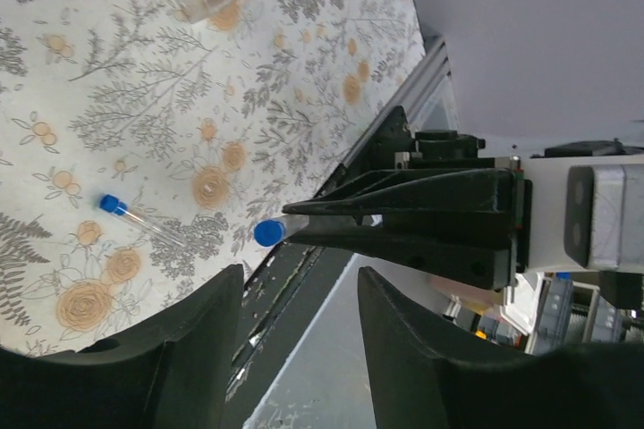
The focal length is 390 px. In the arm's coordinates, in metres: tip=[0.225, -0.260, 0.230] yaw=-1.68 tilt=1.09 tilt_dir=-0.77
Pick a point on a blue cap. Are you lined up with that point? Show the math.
Blue cap: at (110, 203)
Spot straight below the gripper: (82, 224)
Gap right in the image ≈ 0.017 m
Gap up in the image ≈ 0.016 m
Image right, in the arm's axes = (cos(yaw), sin(yaw)) = (cos(-1.68), sin(-1.68)) = (-0.109, -0.994)
Image up, in the arm's axes = (-sin(yaw), cos(yaw)) = (0.994, -0.109)
Move = gap right × image right + gap up × image up = 0.017 × (-0.109, -0.994) + 0.016 × (0.994, -0.109) = (0.014, -0.019) m
Target = tip + move = (0.225, -0.260) + (0.014, -0.019) = (0.239, -0.279) m
Length of the move = √(0.014² + (-0.019)²) = 0.024 m
Lined up (within 0.02 m)? 0.024 ≥ 0.02, so no
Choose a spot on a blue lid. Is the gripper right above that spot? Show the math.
Blue lid: at (268, 230)
Spot straight below the gripper: (82, 224)
Gap right in the image ≈ 0.021 m
Gap up in the image ≈ 0.009 m
Image right, in the arm's axes = (cos(yaw), sin(yaw)) = (cos(-1.68), sin(-1.68)) = (-0.109, -0.994)
Image up, in the arm's axes = (-sin(yaw), cos(yaw)) = (0.994, -0.109)
Move = gap right × image right + gap up × image up = 0.021 × (-0.109, -0.994) + 0.009 × (0.994, -0.109) = (0.007, -0.022) m
Target = tip + move = (0.225, -0.260) + (0.007, -0.022) = (0.232, -0.282) m
Length of the move = √(0.007² + (-0.022)²) = 0.023 m
Lined up (within 0.02 m)? 0.023 ≥ 0.02, so no
